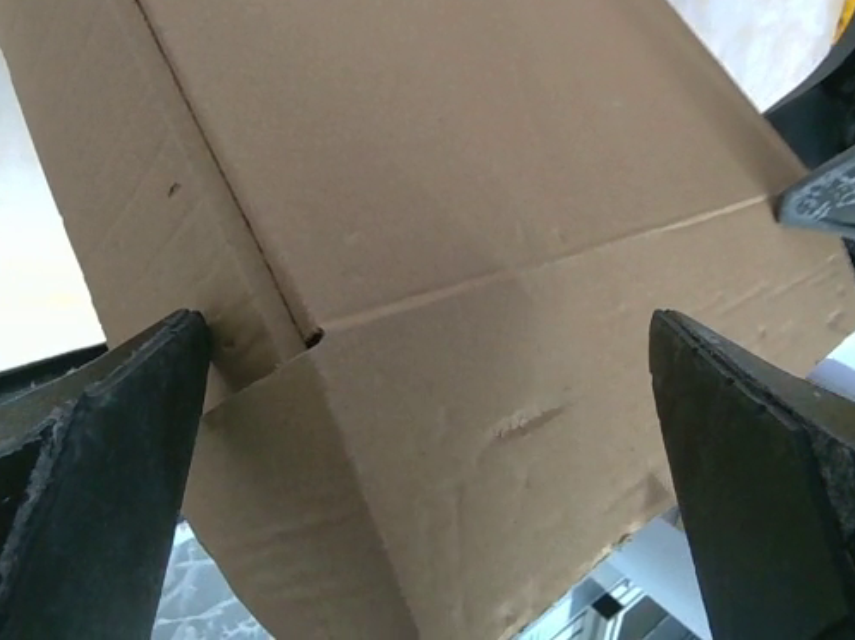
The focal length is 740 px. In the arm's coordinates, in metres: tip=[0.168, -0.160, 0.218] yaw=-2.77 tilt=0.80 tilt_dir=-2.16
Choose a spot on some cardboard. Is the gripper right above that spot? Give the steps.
Cardboard: pixel (407, 150)
Going straight down, the gripper lands at: (432, 324)
Gap right in the image ≈ 0.016 m, ignoring height (the point only appears left of the landing spot because of the viewpoint)
Gap up in the image ≈ 0.026 m
Image right, in the arm's axes = (cos(yaw), sin(yaw)) = (cos(-2.77), sin(-2.77)) = (-0.932, -0.363)
Image up, in the arm's axes = (-sin(yaw), cos(yaw)) = (0.363, -0.932)
Move = gap right × image right + gap up × image up = 0.016 × (-0.932, -0.363) + 0.026 × (0.363, -0.932) = (-0.005, -0.030) m
Target = tip + move = (0.168, -0.160) + (-0.005, -0.030) = (0.163, -0.190) m
Distance to move = √((-0.005)² + (-0.030)²) = 0.030 m
Lined up (within 0.02 m)? 0.030 ≥ 0.02, so no
